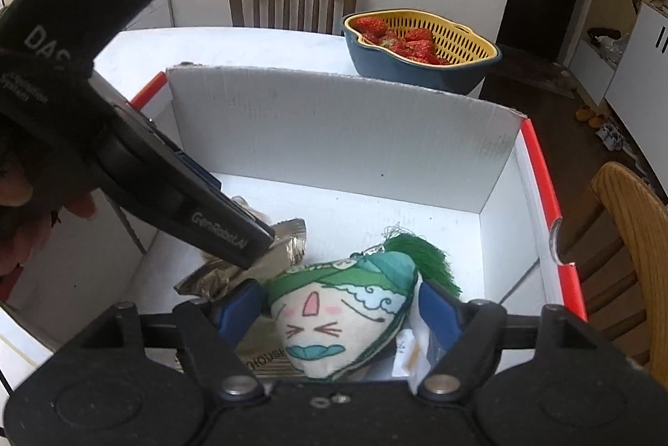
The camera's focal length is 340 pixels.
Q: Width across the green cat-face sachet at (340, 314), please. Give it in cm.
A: 6.4 cm
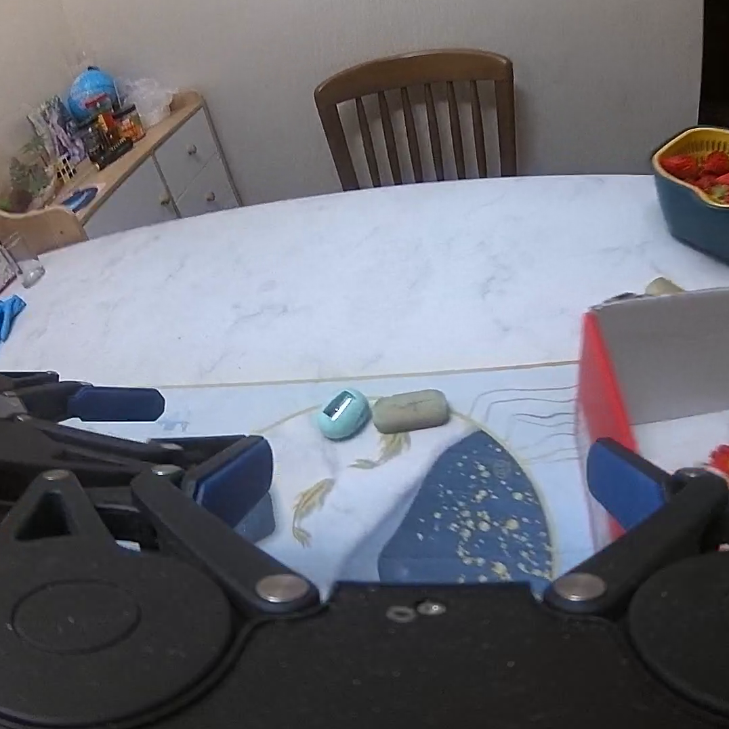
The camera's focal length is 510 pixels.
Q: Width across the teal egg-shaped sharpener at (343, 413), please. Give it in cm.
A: 4.0 cm
